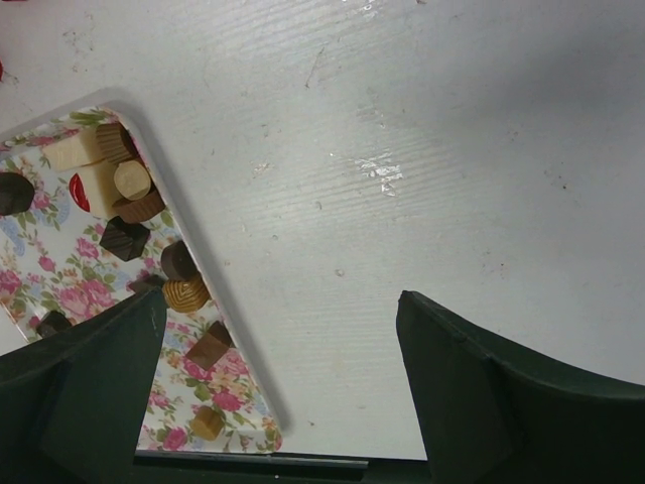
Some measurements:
From the camera, how far is pixel [434, 202]? [inches]
Answer:
Looks like 9.6 inches.
Give me the range from the camera to pixel [290, 297]. [inches]
Answer:
Looks like 11.7 inches.
Pixel [469, 356] is how far from the camera? [inches]
Answer:
Approximately 3.7 inches.
which one is more distant pixel [18, 445] or pixel [601, 154]
Answer:
Pixel [601, 154] is further.
Pixel [248, 389] is less than 7 inches from camera, true? Write 1 for yes and 0 for no.
Answer:
0
Estimate the distance that separates pixel [469, 356] and pixel [434, 202]. [inches]
Answer:
About 6.3 inches, straight-line.
